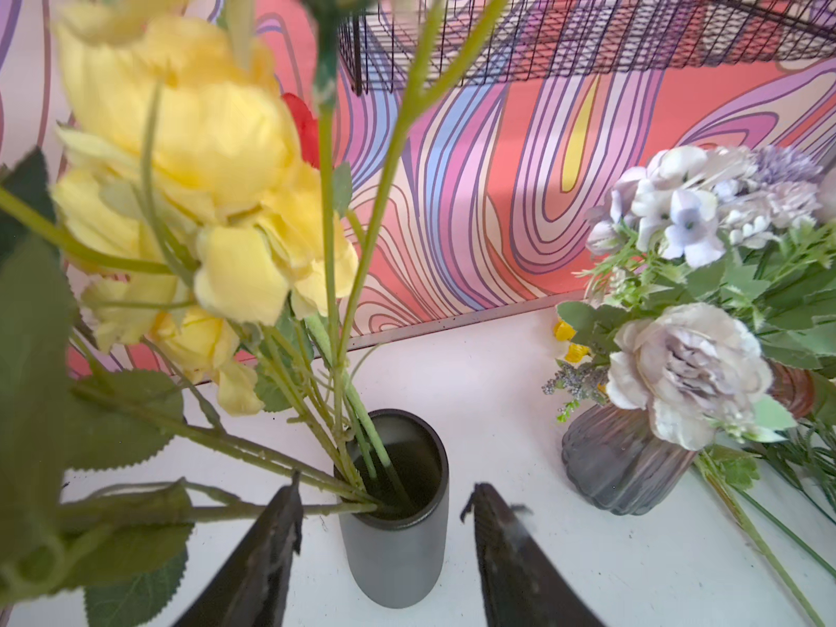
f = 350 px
Does the rose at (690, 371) need to move down or up in the image so that it reaches the black vase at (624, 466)? Return JSON.
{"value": "down"}

In which horizontal direction in the image must the black vase be moved to line up with the gripper? Return JSON.
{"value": "left"}

Is the gripper on the left-hand side of the rose? Return JSON.
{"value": true}

would the gripper's fingertips end up short of the black vase after going 80 mm forward? Return JSON.
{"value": true}

Okay, so there's the black vase. Is the rose closer to the camera than that, or farther? Return JSON.
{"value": "closer"}

